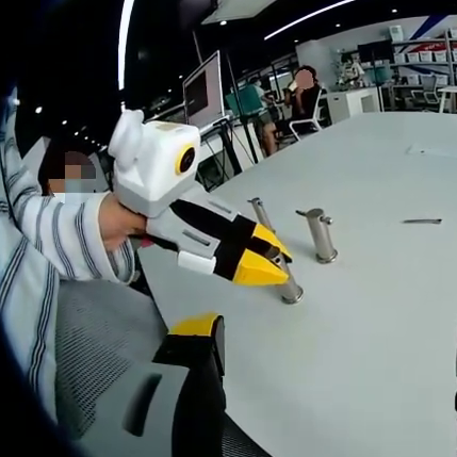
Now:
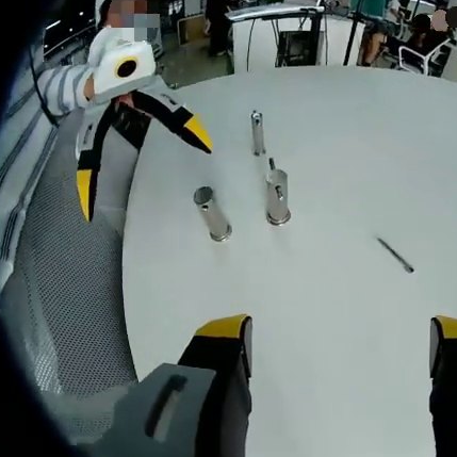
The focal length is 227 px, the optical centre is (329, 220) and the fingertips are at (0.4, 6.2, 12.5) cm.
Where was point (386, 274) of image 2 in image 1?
[430, 236]
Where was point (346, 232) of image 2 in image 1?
[382, 232]
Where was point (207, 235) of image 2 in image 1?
[282, 304]
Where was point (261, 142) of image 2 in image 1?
[268, 220]
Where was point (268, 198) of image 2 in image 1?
[315, 241]
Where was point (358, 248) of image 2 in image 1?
[399, 234]
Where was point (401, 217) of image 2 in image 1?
[405, 203]
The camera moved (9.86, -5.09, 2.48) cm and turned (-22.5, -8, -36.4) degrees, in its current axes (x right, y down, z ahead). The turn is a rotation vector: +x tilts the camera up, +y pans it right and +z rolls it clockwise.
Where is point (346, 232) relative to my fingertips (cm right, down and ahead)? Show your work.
In image 1: (382, 232)
Lens distortion: small
Without the rotation = (382, 232) rotated by (22.5, 8, 36.4) degrees = (427, 187)
Shift in x = 427 − 346 = 81 px
Pixels from centre = 427 − 329 = 98 px
Depth = (focal length × move right − pixels from centre × move ahead) ÷ shift = (227 × 9.86 − 98 × 2.48) ÷ 81 = (2238.22 − 243.04) ÷ 81 = 1995.18 ÷ 81 = 24.6 cm
Right of the camera = (x − centre x) × depth ÷ focal length = (346 − 329) × 24.6 ÷ 227 = 1.8 cm
Down from the camera = (y − centre y) × depth ÷ focal length = (232 − 220) × 24.6 ÷ 227 = 1.3 cm
Offset = (right, down, depth) − fingertips = (1.8, 1.3, 24.6) − (0.4, 6.2, 12.5) = (1.4, -4.9, 12.1) cm
Between the fingers? no
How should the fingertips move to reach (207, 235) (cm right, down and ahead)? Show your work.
In image 1: (282, 304)
Lens distortion: too large to triangulate
Depth by eye ≈ 21.7 cm
Right of the camera ≈ -13.2 cm
Down from the camera ≈ 1.7 cm
Offset = (right, down, depth) − fingertips = (-13.2, 1.7, 21.7) − (0.4, 6.2, 12.5) = (-13.6, -4.5, 9.2) cm
Between the fingers? no
